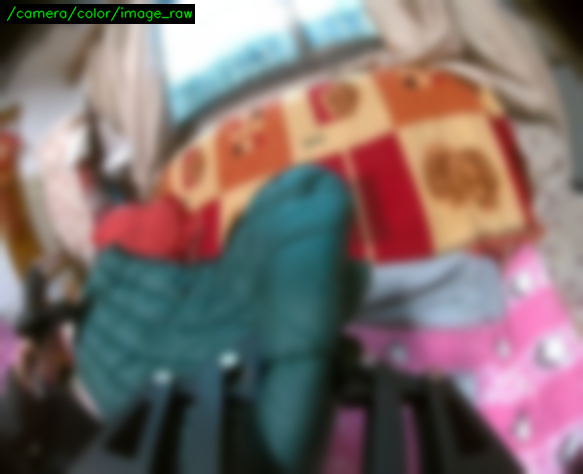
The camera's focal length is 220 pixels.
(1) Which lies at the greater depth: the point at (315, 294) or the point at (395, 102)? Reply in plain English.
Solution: The point at (395, 102) is farther.
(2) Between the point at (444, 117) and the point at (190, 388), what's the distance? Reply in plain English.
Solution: The distance is about 58.2 centimetres.
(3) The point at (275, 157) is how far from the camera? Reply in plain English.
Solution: Estimated at 54.2 centimetres.
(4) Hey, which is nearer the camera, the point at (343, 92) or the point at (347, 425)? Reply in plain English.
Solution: The point at (347, 425) sits closer.
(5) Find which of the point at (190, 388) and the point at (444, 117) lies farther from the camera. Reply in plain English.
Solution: The point at (444, 117) is further away.
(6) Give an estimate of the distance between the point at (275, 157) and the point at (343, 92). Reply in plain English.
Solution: ~25.4 centimetres
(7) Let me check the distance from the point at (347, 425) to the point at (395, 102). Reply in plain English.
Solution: I get 61.3 centimetres.
